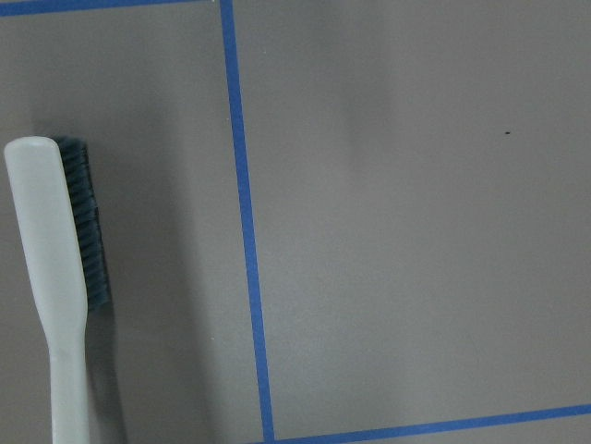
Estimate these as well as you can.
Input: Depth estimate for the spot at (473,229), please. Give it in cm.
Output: 37.7 cm
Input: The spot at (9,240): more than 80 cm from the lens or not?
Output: No
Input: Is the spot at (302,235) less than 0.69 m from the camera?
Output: Yes
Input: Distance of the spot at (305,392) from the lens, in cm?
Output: 39.0 cm
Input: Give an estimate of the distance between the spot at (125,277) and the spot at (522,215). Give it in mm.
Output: 352 mm
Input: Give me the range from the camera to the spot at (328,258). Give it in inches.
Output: 14.8 in
